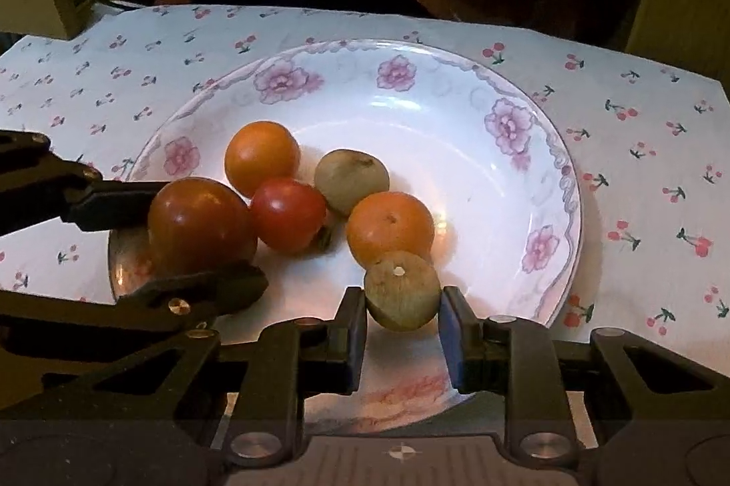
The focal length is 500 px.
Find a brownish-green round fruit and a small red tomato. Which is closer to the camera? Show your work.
Brownish-green round fruit: pixel (403, 289), depth ≈ 13.8 cm
Small red tomato: pixel (286, 214), depth ≈ 17.6 cm
Depths: 13.8 < 17.6
Closer to the camera: brownish-green round fruit
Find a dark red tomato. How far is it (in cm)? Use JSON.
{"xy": [200, 224], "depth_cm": 15.4}
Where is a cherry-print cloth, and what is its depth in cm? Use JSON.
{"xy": [667, 178], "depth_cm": 21.6}
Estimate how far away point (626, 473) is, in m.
0.05
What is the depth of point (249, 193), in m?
0.20
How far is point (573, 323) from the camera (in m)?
0.17
